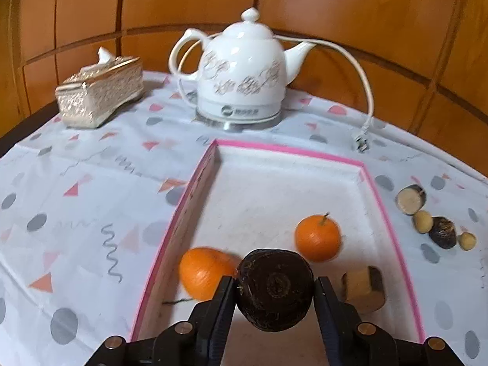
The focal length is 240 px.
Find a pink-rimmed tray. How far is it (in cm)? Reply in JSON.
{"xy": [391, 235], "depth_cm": 20.5}
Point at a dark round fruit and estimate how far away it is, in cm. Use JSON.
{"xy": [275, 289], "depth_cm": 10.7}
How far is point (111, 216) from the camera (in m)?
0.204
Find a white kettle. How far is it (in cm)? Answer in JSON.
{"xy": [241, 75], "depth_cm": 29.7}
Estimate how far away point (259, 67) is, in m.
0.296
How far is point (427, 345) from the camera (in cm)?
6.2
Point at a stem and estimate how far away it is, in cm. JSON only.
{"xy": [324, 219], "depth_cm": 19.0}
